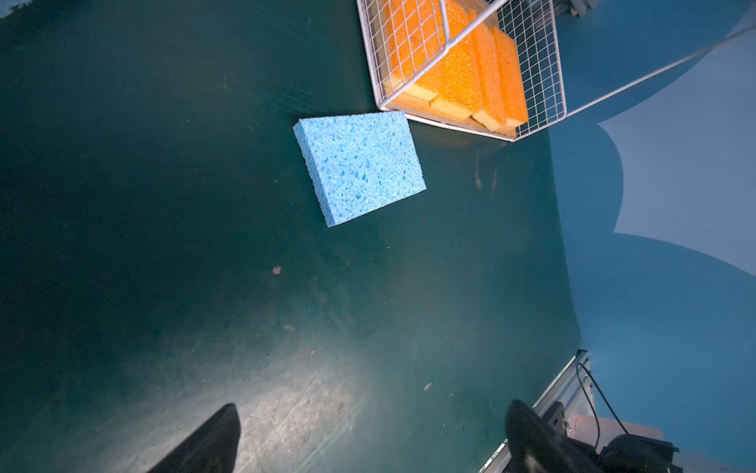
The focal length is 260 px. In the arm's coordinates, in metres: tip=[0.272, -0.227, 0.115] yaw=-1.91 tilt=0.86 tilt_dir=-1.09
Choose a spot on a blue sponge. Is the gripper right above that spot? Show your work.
Blue sponge: pixel (359, 168)
Where the gripper would land: (270, 358)
Gap right in the image: about 0.059 m
Gap up in the image: about 0.133 m
Image right, in the arm's axes = (cos(yaw), sin(yaw)) = (cos(-1.91), sin(-1.91)) = (-0.333, -0.943)
Image up, in the arm's axes = (-sin(yaw), cos(yaw)) = (0.943, -0.333)
Move = gap right * image right + gap up * image up = 0.059 * (-0.333, -0.943) + 0.133 * (0.943, -0.333) = (0.106, -0.100) m
New position = tip + move = (0.272, -0.227) + (0.106, -0.100) = (0.378, -0.327) m
Length of the move = sqrt(0.106^2 + (-0.100)^2) = 0.146 m
Lined up (within 0.02 m)? 0.146 >= 0.02, so no
